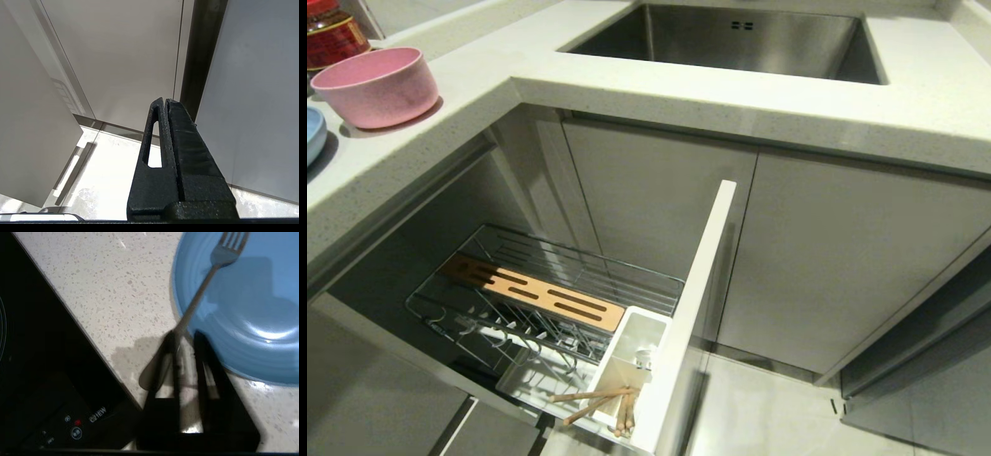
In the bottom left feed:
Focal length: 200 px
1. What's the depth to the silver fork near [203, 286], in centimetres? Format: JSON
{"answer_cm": 18.9}
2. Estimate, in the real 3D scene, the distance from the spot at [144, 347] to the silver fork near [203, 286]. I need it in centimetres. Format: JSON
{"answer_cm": 8.3}
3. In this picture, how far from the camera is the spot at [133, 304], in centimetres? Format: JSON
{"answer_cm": 21.7}
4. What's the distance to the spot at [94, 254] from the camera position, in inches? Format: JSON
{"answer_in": 9.3}
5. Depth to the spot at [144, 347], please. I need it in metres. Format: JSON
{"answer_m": 0.208}
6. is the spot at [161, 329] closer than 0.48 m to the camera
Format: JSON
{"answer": true}
